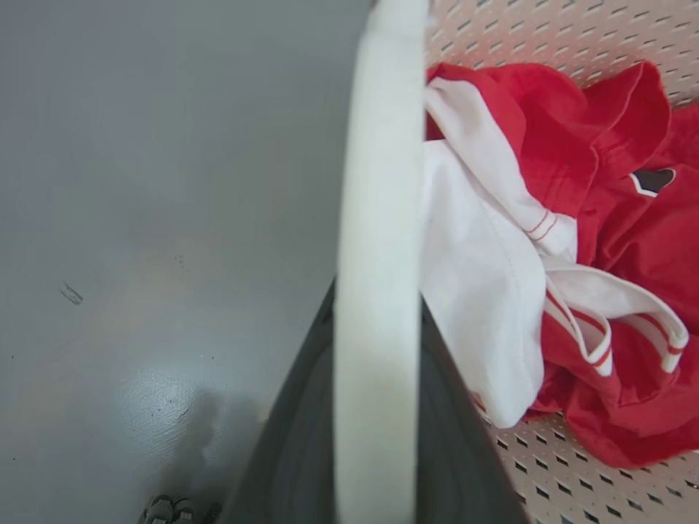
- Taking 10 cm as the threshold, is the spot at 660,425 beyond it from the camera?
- yes
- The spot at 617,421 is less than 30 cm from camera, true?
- yes
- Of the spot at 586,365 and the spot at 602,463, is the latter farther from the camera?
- yes
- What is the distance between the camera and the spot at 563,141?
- 14.0 cm
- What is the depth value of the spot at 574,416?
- 15.9 cm
